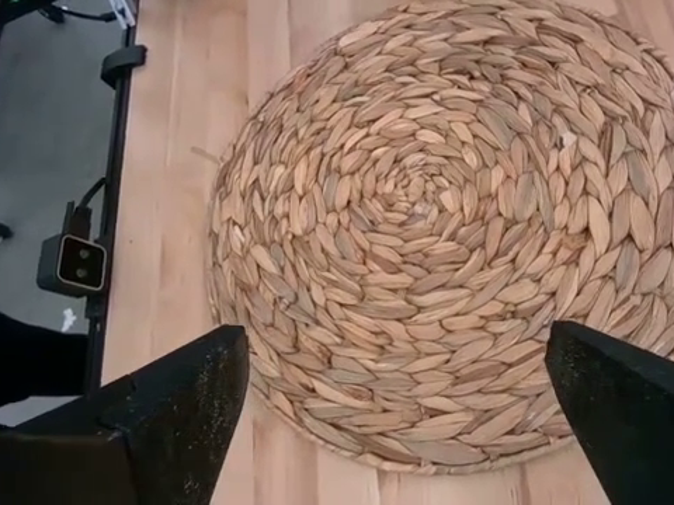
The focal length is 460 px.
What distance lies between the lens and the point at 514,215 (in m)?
0.303

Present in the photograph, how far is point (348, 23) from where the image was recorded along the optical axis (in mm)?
428

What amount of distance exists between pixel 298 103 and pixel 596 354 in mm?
365

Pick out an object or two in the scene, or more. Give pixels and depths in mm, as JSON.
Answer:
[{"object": "mat", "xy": [462, 226], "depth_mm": 316}]

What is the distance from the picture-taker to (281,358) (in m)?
0.331

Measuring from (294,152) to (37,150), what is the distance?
1.950m

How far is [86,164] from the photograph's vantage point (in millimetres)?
1766

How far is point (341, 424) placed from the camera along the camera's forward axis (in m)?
0.301

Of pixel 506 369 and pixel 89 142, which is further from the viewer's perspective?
pixel 89 142

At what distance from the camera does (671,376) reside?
70mm

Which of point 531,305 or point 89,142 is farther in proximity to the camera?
point 89,142

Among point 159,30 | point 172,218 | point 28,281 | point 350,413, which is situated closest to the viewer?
point 350,413

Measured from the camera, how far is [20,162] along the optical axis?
1.924 metres

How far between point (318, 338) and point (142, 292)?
0.602 feet

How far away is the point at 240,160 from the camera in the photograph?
0.409 meters

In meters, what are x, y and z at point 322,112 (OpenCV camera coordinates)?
(-0.012, -0.120, 0.392)

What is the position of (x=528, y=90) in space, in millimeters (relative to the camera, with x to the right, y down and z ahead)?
(142, -120, 330)

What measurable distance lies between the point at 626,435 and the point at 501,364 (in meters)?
0.212
